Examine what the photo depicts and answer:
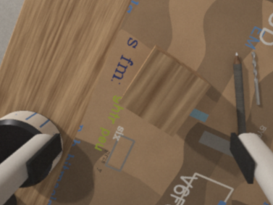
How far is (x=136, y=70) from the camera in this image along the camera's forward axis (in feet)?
0.81

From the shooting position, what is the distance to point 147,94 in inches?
7.54

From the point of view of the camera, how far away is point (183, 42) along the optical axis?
0.755 feet

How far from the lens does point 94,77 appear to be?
25.5cm

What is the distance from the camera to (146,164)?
28.4 cm

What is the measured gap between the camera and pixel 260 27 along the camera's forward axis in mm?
216

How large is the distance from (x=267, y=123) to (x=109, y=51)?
20.8 centimetres

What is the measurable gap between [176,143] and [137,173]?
6.5 cm

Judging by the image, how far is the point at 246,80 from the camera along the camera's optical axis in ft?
0.77

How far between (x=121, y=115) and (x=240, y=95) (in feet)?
0.46

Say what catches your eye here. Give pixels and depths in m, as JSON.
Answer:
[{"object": "pen", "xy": [239, 95], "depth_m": 0.233}, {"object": "block", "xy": [164, 91], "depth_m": 0.189}, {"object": "can", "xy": [12, 139], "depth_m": 0.250}]

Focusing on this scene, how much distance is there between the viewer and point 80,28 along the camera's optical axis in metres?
0.24

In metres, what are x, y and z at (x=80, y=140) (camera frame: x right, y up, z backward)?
(-0.069, -0.046, -0.282)

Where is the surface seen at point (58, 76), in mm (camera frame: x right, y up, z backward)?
(-90, 30, -260)
